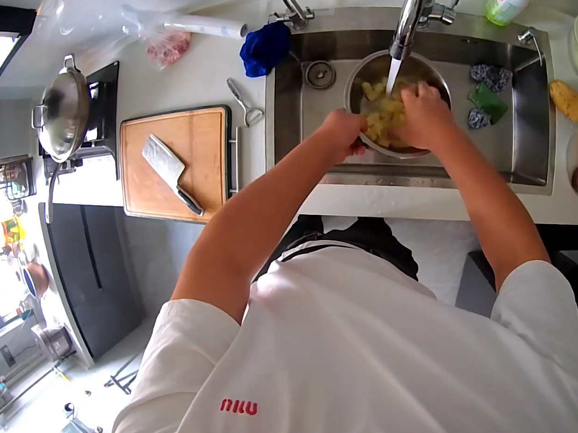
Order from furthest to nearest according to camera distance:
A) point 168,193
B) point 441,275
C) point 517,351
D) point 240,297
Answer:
1. point 441,275
2. point 168,193
3. point 240,297
4. point 517,351

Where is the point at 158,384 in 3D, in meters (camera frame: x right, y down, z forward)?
(-0.117, 0.140, 0.194)

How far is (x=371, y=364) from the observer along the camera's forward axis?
0.209m

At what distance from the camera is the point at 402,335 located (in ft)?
0.761

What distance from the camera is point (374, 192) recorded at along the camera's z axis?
63.7 cm

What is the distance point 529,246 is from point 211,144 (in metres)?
0.711

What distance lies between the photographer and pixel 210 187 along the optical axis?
2.401 ft

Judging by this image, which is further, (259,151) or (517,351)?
(259,151)

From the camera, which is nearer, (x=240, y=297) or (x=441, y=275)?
(x=240, y=297)

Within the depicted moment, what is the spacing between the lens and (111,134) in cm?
84.7

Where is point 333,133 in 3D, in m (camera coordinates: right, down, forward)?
(0.066, -0.129, 0.425)

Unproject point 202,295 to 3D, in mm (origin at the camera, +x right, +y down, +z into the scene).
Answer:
(-98, 87, 301)

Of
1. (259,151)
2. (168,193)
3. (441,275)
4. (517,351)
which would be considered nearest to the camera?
(517,351)

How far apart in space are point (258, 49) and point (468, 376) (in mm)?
702

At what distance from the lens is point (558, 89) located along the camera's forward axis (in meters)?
0.377

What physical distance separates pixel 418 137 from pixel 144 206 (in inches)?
31.59

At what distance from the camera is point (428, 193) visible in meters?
0.607

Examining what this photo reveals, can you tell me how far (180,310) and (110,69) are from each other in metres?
0.964

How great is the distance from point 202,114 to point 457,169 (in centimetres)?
61.2

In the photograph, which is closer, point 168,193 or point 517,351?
point 517,351

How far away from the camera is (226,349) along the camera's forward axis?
233 mm

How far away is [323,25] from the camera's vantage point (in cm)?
58.3

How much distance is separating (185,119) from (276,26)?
34.2cm
